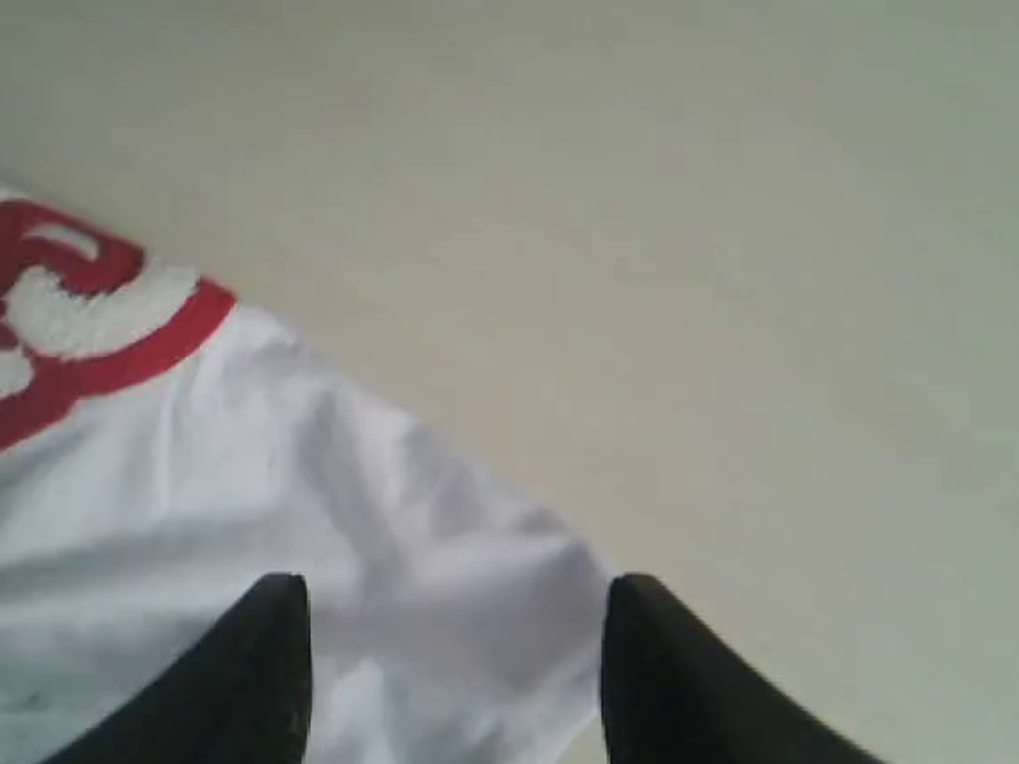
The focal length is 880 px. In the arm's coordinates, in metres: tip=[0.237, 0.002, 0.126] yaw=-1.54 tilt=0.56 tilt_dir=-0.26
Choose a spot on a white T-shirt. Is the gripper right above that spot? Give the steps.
White T-shirt: pixel (423, 591)
Going straight down, the gripper lands at: (364, 589)
Offset right in the image: about 0.018 m
Offset up in the image: about -0.001 m
Image right, in the arm's axes = (cos(yaw), sin(yaw)) = (cos(-1.54), sin(-1.54)) = (0.031, -1.000)
Image up, in the arm's axes = (-sin(yaw), cos(yaw)) = (1.000, 0.031)
Move = offset right * image right + offset up * image up = 0.018 * (0.031, -1.000) + (-0.001) * (1.000, 0.031) = (0.000, -0.018) m
New position = tip + move = (0.237, 0.002) + (0.000, -0.018) = (0.237, -0.016) m
Distance to move = sqrt(0.000^2 + (-0.018)^2) = 0.018 m
Lined up (within 0.02 m)? 0.018 < 0.02, so yes
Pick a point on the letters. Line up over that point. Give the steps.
Letters: pixel (11, 322)
Going straight down, the gripper lands at: (364, 589)
Offset right in the image: about -0.100 m
Offset up in the image: about 0.073 m
Image right, in the arm's axes = (cos(yaw), sin(yaw)) = (cos(-1.54), sin(-1.54)) = (0.031, -1.000)
Image up, in the arm's axes = (-sin(yaw), cos(yaw)) = (1.000, 0.031)
Move = offset right * image right + offset up * image up = -0.100 * (0.031, -1.000) + 0.073 * (1.000, 0.031) = (0.070, 0.102) m
New position = tip + move = (0.237, 0.002) + (0.070, 0.102) = (0.307, 0.104) m
Distance to move = sqrt(0.070^2 + 0.102^2) = 0.124 m
Lined up to begin with (within 0.02 m)? 0.124 >= 0.02, so no
